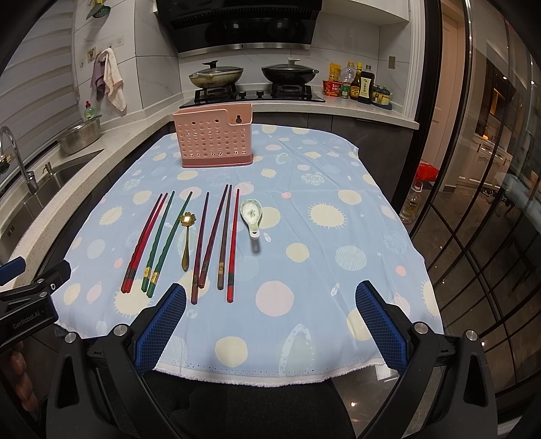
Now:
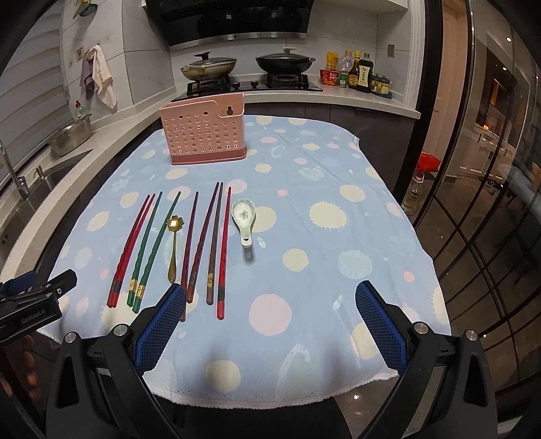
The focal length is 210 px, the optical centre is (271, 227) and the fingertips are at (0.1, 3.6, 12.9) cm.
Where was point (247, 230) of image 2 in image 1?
[255, 226]
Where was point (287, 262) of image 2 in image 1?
[290, 254]
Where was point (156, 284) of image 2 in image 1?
[170, 272]
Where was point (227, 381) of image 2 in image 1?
[235, 356]
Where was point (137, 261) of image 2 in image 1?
[151, 252]
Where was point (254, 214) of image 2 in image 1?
[261, 213]
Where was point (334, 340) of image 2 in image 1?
[332, 322]
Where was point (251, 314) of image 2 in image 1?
[258, 298]
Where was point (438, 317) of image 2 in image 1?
[428, 307]
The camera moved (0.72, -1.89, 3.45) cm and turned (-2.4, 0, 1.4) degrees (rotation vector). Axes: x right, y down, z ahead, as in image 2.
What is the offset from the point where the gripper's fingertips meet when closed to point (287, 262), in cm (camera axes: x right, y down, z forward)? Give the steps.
Same point in image 1: (290, 254)
Lens distortion: small
Corrected for the turn = (290, 254) rotated by (2.4, 0, -1.4) degrees = (290, 245)
Parallax in y = 245 - 262 = -17 px
Pixels from centre = 245 - 227 = 18 px
Depth = (focal length · move down - pixels from centre · move ahead) / parallax = (210 · (-1.89) - 18 · 3.45) / (-17) = (-396.9 - 62.1) / (-17) = -459 / (-17) = 27.0 cm
Right of the camera = (x - centre x) · depth / focal length = (287 - 271) · 27.0 / 210 = 2.1 cm
Down from the camera = (y - centre y) · depth / focal length = (262 - 227) · 27.0 / 210 = 4.5 cm
Offset = (right, down, depth) - fingertips = (2.1, 4.5, 27.0) - (0.1, 3.6, 12.9) = (2.0, 0.9, 14.1) cm
Would the fingertips close on that exact spot? no
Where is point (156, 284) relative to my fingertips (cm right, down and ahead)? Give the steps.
Same point in image 1: (170, 272)
Lens distortion: too large to triangulate
Depth ≈ 23.4 cm
Right of the camera ≈ -14.8 cm
Down from the camera ≈ 7.4 cm
Offset = (right, down, depth) - fingertips = (-14.8, 7.4, 23.4) - (0.1, 3.6, 12.9) = (-14.9, 3.8, 10.5) cm
Would the fingertips close on that exact spot? no
